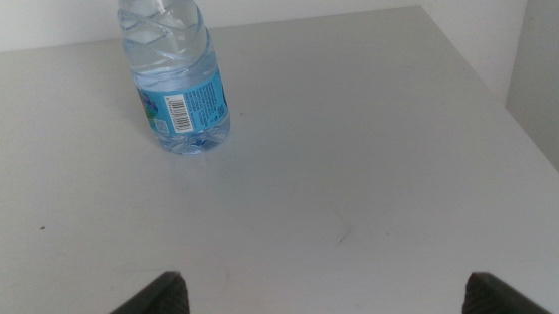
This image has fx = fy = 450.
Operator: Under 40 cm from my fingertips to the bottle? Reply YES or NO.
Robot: YES.
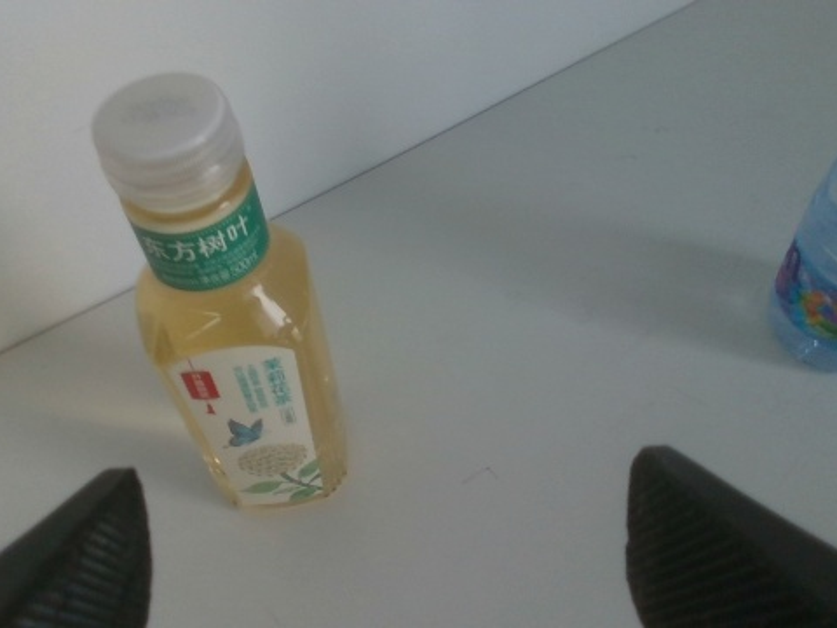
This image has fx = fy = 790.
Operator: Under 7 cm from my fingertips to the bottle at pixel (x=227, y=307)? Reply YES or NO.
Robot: NO.
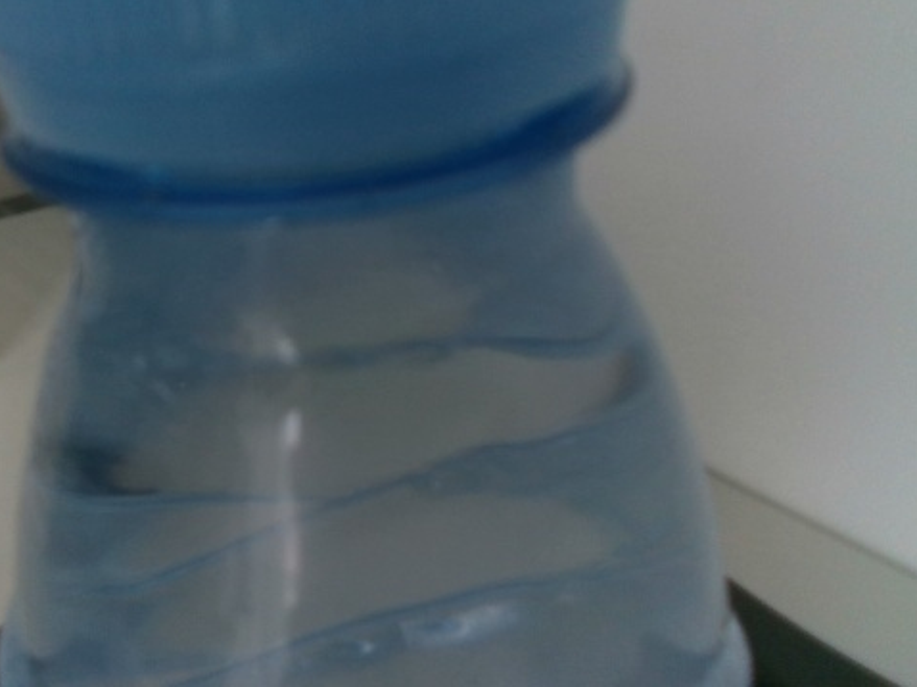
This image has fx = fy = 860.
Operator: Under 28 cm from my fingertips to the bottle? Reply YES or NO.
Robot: YES.
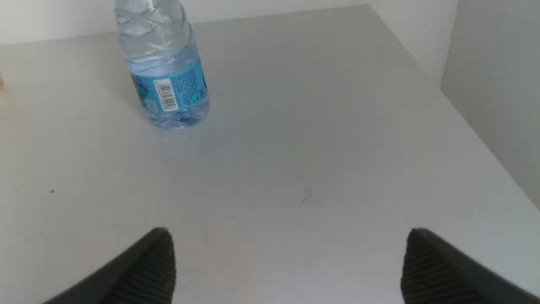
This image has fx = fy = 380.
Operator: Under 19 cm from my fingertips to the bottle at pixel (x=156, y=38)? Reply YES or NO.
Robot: NO.
